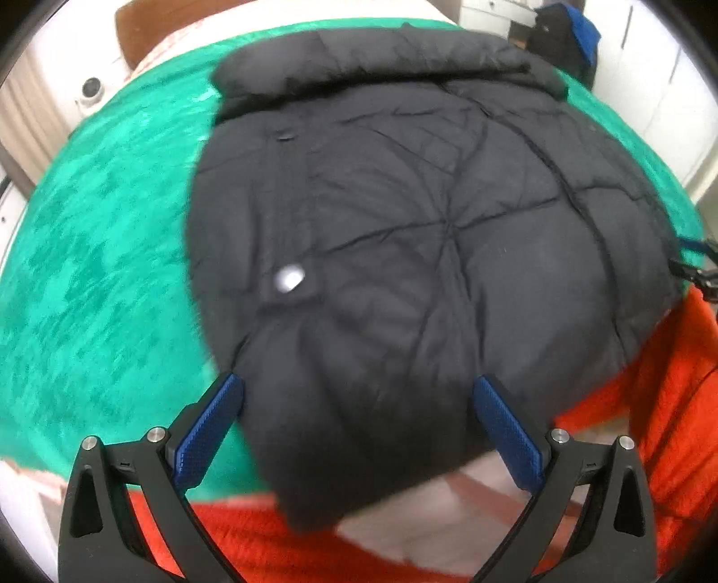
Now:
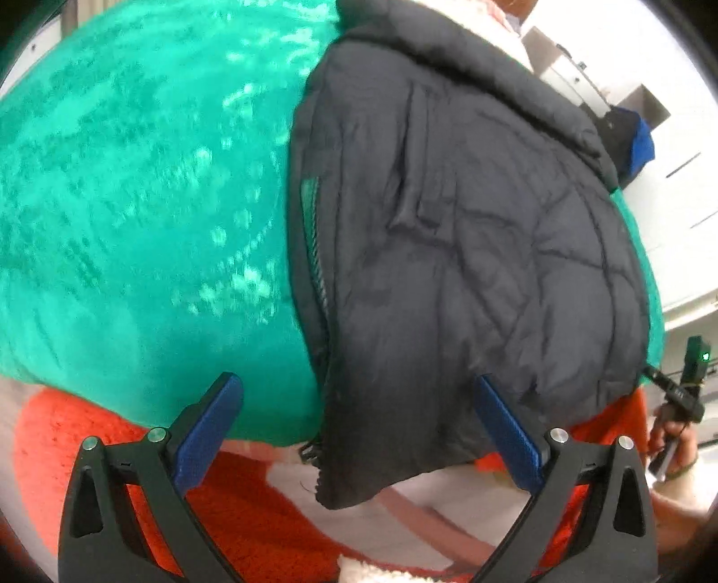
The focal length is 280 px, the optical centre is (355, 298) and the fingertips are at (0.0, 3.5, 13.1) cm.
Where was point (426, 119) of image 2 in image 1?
[276, 174]
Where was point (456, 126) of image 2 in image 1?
[313, 157]
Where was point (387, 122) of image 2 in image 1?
[239, 203]
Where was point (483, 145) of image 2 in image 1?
[349, 157]
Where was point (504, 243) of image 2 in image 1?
[385, 259]
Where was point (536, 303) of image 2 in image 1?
[462, 297]
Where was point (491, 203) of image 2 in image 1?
[363, 221]
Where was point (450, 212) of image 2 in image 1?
[310, 263]
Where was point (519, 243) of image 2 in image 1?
[413, 243]
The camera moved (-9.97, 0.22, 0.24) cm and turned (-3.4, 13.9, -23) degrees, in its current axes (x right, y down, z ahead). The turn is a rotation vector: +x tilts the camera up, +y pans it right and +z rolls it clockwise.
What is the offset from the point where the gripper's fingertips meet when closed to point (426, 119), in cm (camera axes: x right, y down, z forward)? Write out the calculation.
In image 1: (276, 174)
Lens distortion: too large to triangulate
Estimated depth ≈ 14.3 cm
Right of the camera ≈ 4.4 cm
Down from the camera ≈ -11.1 cm
From the fingertips = (right, down, depth) − fingertips = (4.4, -11.1, 14.3) − (0.0, 3.5, 13.1) = (4.4, -14.6, 1.2) cm
If I closed now, would that point be between the fingertips? no
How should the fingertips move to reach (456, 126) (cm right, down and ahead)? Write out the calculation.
In image 1: (313, 157)
Lens distortion: too large to triangulate
Estimated depth ≈ 16.3 cm
Right of the camera ≈ 7.2 cm
Down from the camera ≈ -12.3 cm
From the fingertips = (right, down, depth) − fingertips = (7.2, -12.3, 16.3) − (0.0, 3.5, 13.1) = (7.2, -15.8, 3.2) cm
If I closed now, would that point be between the fingertips? no
